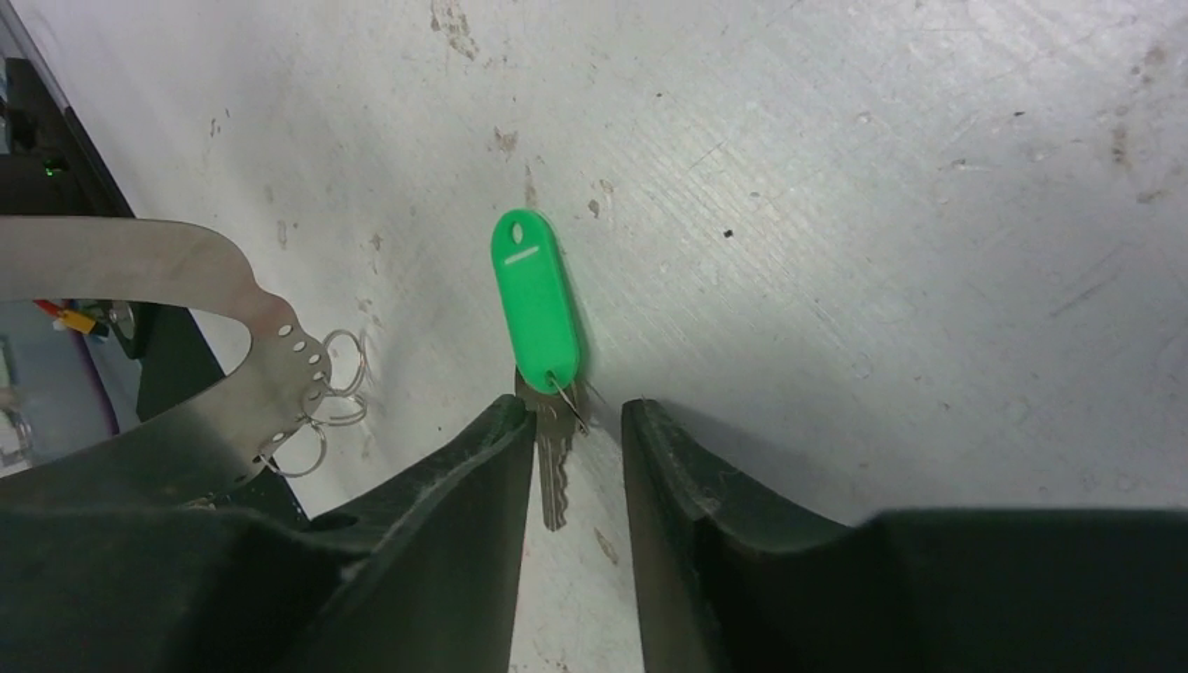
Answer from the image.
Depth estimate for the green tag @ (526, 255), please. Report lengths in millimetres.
156 millimetres
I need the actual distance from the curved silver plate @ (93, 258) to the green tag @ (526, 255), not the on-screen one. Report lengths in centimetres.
9.3 centimetres
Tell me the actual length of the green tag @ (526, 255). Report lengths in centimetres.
4.7 centimetres
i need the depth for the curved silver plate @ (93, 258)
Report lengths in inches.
5.0 inches
